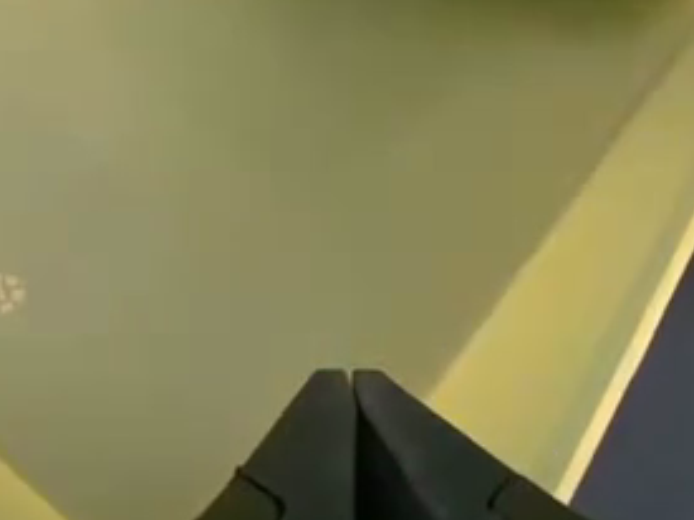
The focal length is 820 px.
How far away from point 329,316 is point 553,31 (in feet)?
0.322

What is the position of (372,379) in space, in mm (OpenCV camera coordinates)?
(3, 15, 104)

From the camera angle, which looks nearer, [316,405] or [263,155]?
[316,405]

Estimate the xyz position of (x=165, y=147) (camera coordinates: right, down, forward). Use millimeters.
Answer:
(-39, -24, 171)

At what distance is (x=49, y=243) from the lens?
158 mm

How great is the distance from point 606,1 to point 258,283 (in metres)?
0.124

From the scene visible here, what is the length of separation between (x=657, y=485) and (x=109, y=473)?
12.1cm

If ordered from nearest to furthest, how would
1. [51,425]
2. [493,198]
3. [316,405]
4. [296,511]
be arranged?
[296,511] < [316,405] < [51,425] < [493,198]

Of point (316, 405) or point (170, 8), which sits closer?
point (316, 405)

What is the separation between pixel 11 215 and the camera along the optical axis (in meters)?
0.157

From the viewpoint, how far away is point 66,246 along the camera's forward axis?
0.159m

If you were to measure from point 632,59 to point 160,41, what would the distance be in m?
0.120

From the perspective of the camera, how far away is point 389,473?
8.0 centimetres

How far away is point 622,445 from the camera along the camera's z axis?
18.8 cm

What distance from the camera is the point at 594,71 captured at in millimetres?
211

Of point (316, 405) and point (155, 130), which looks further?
point (155, 130)

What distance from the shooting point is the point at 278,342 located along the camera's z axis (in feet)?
0.544

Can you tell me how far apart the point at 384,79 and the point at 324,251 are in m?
0.046

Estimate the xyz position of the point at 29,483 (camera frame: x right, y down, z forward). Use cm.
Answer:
(-5.8, 4.1, 14.4)

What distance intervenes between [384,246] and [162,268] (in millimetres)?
48

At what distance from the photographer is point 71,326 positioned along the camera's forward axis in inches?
6.08

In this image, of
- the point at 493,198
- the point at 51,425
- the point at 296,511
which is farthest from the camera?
the point at 493,198

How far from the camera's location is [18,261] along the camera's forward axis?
6.10 inches
